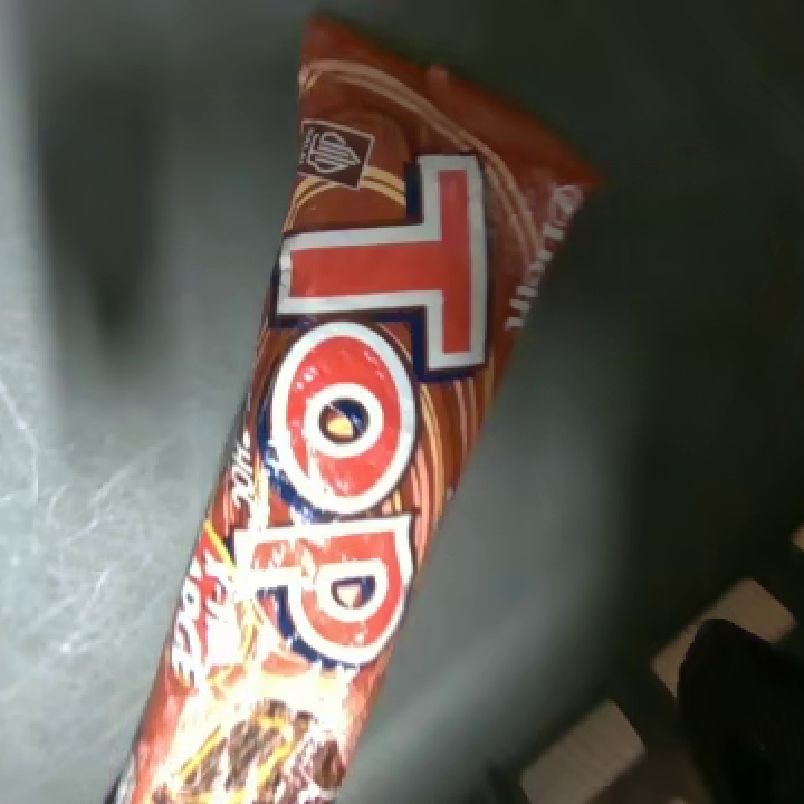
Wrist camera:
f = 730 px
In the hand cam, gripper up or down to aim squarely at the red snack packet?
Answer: Up.
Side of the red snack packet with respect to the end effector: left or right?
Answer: Right.
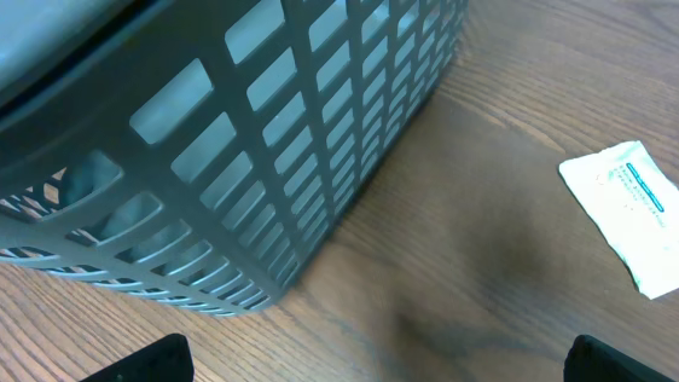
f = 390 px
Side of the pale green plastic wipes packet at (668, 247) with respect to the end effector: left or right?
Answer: Right.
